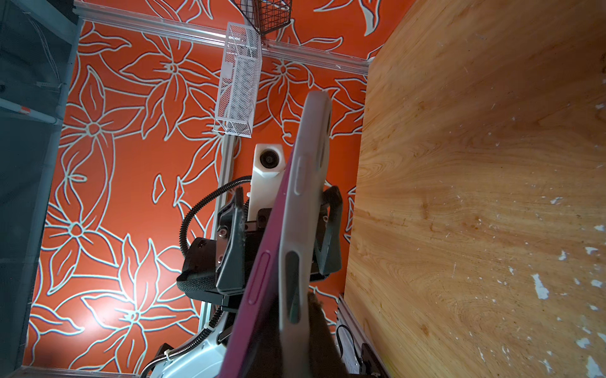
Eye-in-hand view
### What's the depth of the point at (146, 89) in this frame (metres)? Format: JSON
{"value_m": 0.68}

### What's the depth of the point at (75, 239) in this frame (metres)? Format: JSON
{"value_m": 0.64}

### What's the depth of the point at (82, 16) in this frame (metres)? Format: JSON
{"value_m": 0.67}

### What's the depth of the point at (457, 28) in this frame (metres)? Format: JSON
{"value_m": 0.33}

### What's the depth of the point at (127, 54) in this frame (metres)? Format: JSON
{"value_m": 0.68}

### What's the depth of the point at (141, 247) in this frame (metres)? Format: JSON
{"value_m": 0.66}

### Could you tell me how far apart the point at (82, 16) and the point at (324, 250) really are (metres)? Format: JSON
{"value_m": 1.01}

